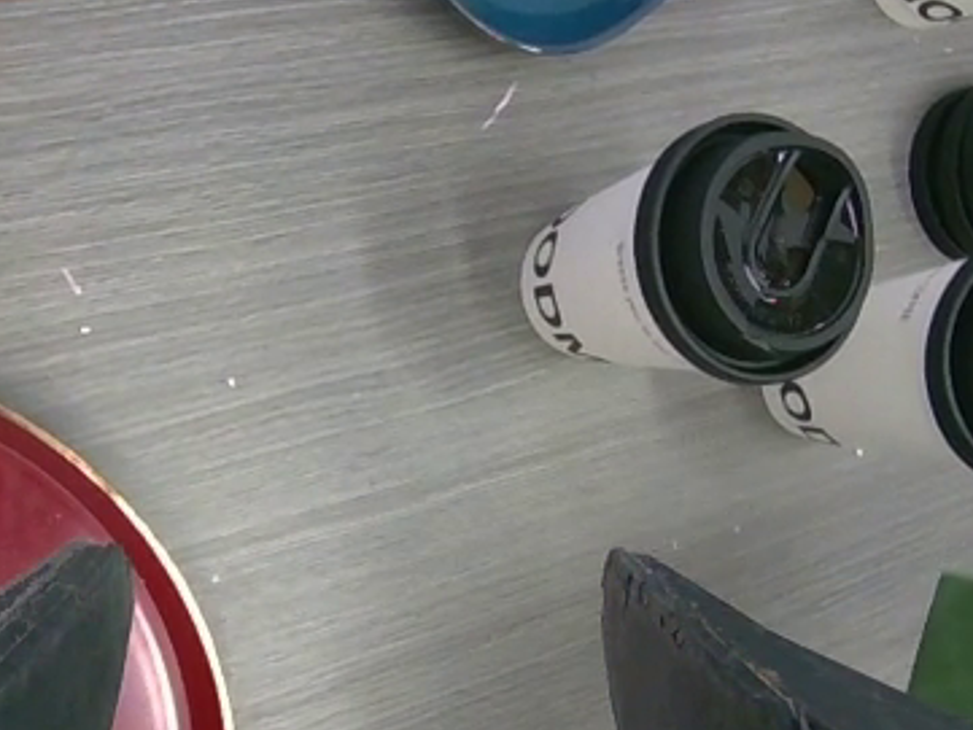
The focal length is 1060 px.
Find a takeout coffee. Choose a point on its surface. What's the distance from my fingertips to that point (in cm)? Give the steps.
Where the fingertips would meet: pixel (361, 563), depth ≈ 14.9 cm
Takeout coffee: pixel (720, 265), depth ≈ 32.7 cm
Ahead = object depth - fingertip depth = 32.7 - 14.9 = 17.8 cm
Right of the fingertips ≈ 10.7 cm
Down from the fingertips ≈ -7.0 cm
Distance = √(ahead² + right² + down²) = √(17.8² + 10.7² + (-7.0)²) = 21.9 cm
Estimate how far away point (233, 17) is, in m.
0.393
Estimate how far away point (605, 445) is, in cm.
45.4
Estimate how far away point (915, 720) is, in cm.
8.5
